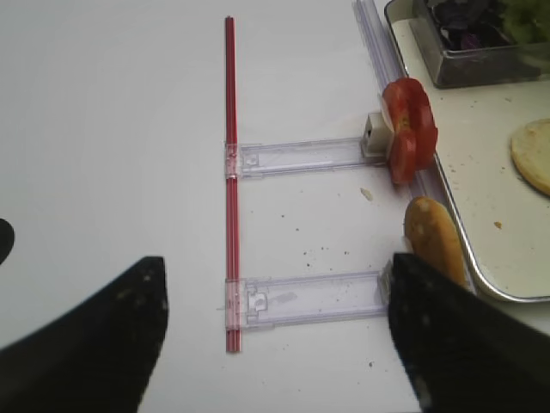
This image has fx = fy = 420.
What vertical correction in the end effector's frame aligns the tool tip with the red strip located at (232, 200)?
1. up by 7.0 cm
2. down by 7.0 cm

2

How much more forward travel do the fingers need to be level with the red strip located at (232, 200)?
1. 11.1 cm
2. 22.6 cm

2

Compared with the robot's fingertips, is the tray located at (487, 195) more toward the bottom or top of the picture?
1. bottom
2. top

2

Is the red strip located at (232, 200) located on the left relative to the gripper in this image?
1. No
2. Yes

2

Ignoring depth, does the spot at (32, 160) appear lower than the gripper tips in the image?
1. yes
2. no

2

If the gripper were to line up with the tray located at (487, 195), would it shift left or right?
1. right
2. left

1

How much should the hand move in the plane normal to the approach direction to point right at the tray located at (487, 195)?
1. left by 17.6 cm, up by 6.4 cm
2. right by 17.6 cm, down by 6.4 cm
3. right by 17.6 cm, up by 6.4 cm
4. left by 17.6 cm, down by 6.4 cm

2

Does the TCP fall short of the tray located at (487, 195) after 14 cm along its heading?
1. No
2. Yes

2

